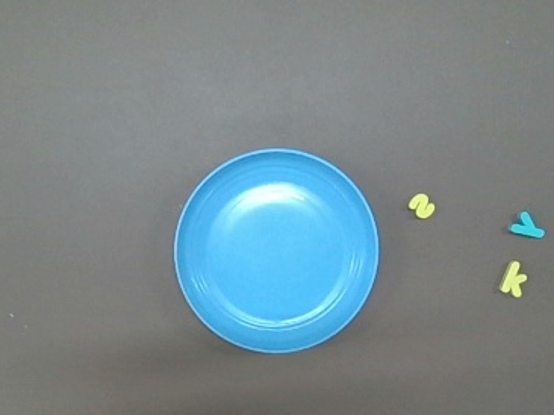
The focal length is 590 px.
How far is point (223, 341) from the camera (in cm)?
60.0
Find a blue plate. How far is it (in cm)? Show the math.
Pixel: (277, 243)
Edges: (204, 322), (348, 179)
Apparent span = √((348 - 204)² + (322 - 179)²) = 203 px
Physical span ≈ 19.5 cm
Depth = focal length × physical span / apparent span = 590 × 19.5 / 203 = 56.7 cm
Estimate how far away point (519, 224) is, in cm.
58.7
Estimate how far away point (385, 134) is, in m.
0.574
